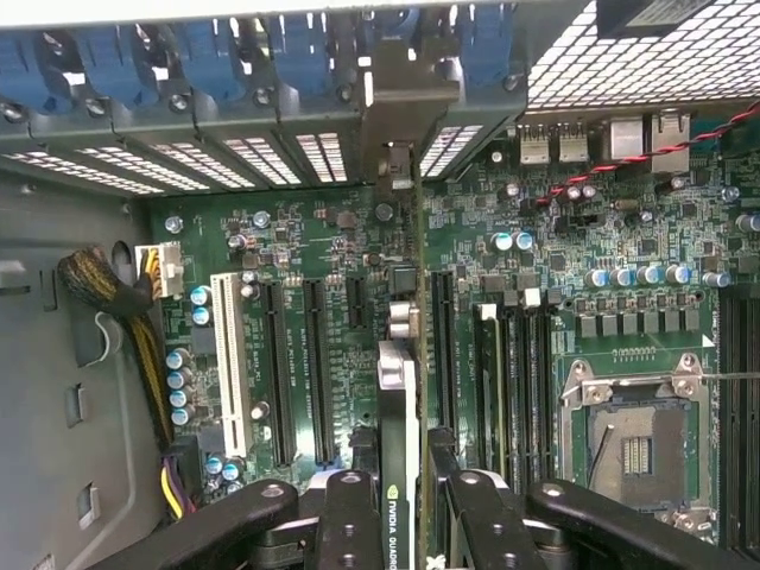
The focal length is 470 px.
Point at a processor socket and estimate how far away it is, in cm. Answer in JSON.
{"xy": [635, 445], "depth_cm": 23.4}
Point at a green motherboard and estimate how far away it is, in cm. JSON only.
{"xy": [558, 272], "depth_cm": 22.9}
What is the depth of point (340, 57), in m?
0.112
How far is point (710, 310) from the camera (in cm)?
23.2
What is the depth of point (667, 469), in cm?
23.6
